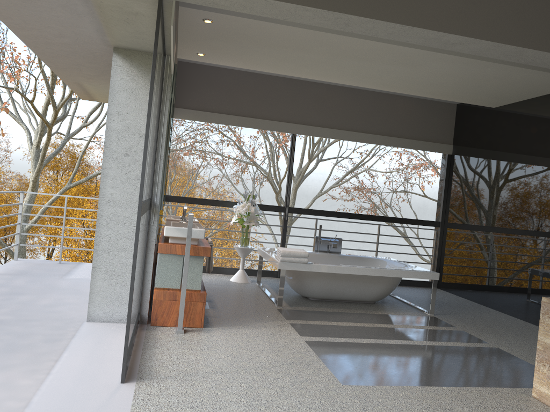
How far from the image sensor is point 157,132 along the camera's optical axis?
13.3 ft

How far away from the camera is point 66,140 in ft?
57.2

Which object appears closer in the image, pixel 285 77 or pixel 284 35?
pixel 284 35

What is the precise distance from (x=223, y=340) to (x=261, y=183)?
59.6ft

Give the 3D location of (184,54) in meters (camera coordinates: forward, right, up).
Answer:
(5.67, -1.08, 1.74)

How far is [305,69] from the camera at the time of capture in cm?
577

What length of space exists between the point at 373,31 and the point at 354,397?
232cm

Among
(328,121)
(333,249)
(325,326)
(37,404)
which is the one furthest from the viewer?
(328,121)

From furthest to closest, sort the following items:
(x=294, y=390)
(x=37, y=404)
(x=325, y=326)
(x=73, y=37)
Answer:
(x=325, y=326)
(x=73, y=37)
(x=294, y=390)
(x=37, y=404)

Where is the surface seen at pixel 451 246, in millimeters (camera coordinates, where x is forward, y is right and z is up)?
(7444, 2766, -708)

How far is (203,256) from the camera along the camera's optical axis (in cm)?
413

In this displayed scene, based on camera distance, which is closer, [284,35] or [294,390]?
[294,390]

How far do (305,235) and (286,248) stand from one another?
3.32 metres

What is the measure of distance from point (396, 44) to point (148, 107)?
2.80 metres

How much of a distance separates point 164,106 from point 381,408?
2.86 meters

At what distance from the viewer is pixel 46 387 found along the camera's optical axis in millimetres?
2676

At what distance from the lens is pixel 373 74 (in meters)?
5.69

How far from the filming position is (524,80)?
533 centimetres

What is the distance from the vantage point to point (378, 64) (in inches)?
208

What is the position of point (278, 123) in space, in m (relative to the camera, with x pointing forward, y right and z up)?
(7.07, 0.05, 1.16)

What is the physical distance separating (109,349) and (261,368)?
1095 mm

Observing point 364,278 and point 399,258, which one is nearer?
point 364,278

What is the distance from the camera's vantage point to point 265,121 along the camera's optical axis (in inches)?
277
